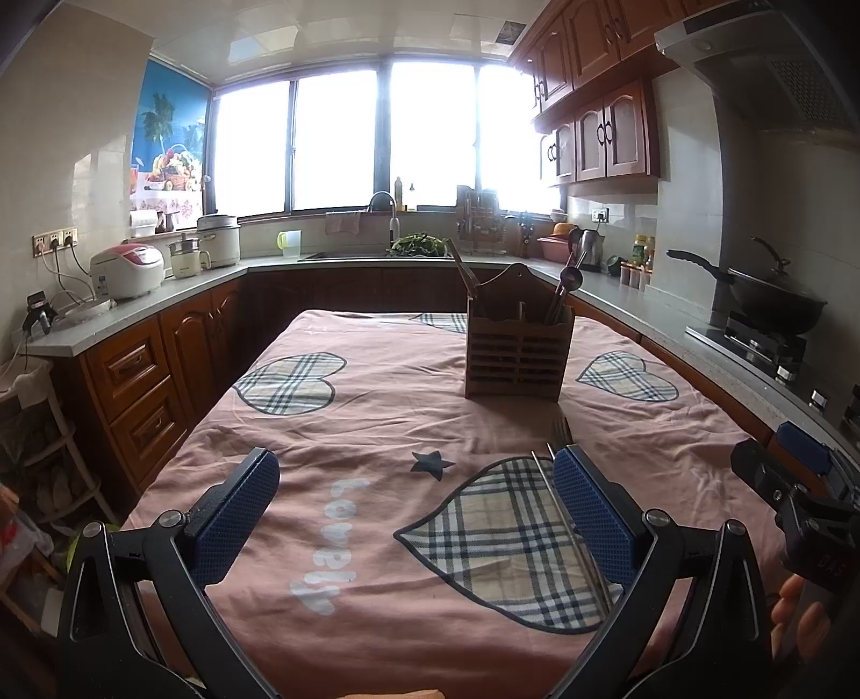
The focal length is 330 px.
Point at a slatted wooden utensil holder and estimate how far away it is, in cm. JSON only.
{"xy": [511, 355], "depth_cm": 43.7}
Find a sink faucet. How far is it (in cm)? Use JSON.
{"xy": [395, 222], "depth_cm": 187.2}
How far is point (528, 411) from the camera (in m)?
0.424
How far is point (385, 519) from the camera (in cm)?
26.2
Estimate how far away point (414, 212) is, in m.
1.962
